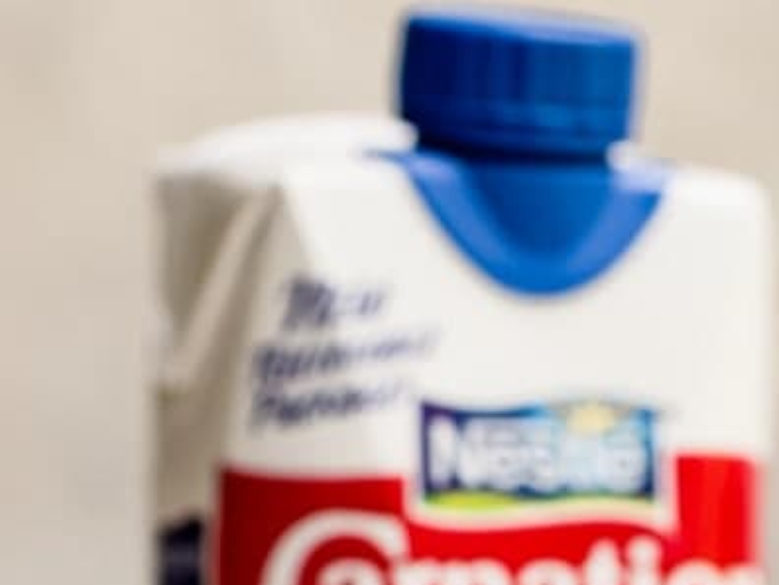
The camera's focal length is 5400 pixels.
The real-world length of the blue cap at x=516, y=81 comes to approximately 27 millimeters.
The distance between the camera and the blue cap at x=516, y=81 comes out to 625 millimeters.
